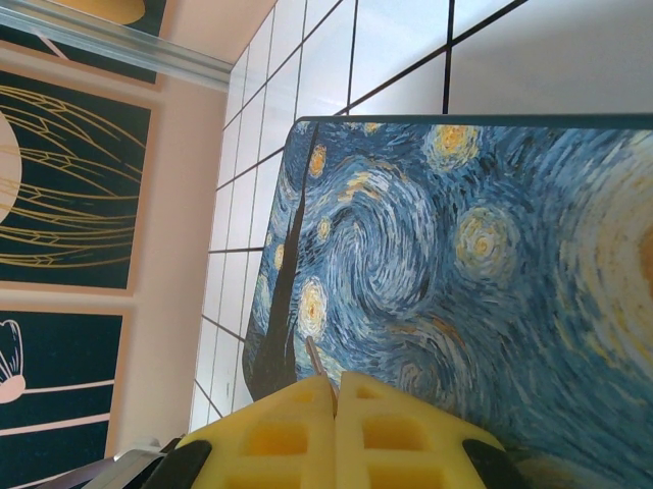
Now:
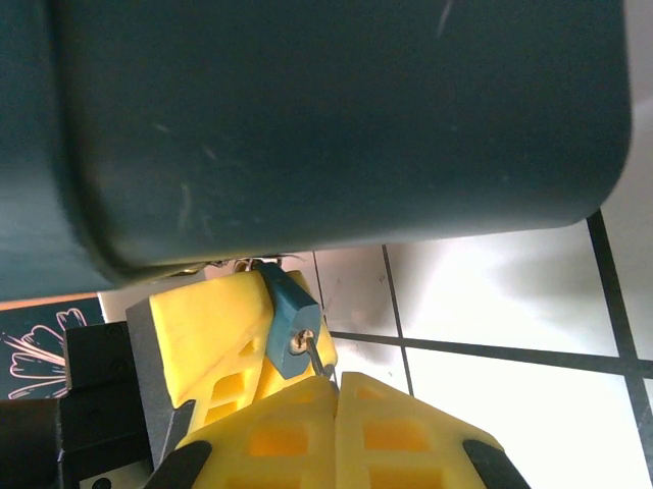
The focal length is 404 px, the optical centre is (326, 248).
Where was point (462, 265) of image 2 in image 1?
out of view
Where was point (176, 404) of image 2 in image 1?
out of view
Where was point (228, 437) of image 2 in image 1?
on the gripper
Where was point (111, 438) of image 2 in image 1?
out of view
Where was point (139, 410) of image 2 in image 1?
out of view
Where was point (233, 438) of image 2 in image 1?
on the gripper
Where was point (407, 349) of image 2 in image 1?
out of view
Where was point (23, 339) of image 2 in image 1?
out of view
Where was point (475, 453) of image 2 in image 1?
on the gripper
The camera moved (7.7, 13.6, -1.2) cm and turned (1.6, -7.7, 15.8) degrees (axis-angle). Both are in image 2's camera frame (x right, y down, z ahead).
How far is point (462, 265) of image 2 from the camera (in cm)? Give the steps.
Same point in image 1: out of view, so can't triangulate
Depth by eye ≈ 13.5 cm
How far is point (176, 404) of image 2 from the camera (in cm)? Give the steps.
Same point in image 1: out of view, so can't triangulate
Depth by eye ≈ 10.6 cm
